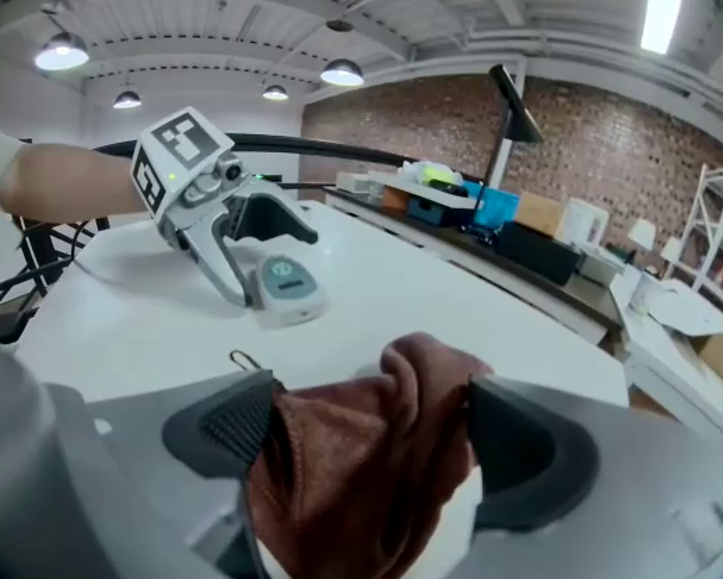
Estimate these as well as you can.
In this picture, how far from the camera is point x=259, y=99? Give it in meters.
3.588 meters.
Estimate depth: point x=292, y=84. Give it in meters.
3.683 meters.
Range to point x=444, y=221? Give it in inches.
23.4 inches.
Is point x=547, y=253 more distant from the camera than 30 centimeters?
Yes.
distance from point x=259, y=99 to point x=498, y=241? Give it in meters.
5.991 meters.
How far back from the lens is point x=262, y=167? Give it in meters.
4.828 meters.
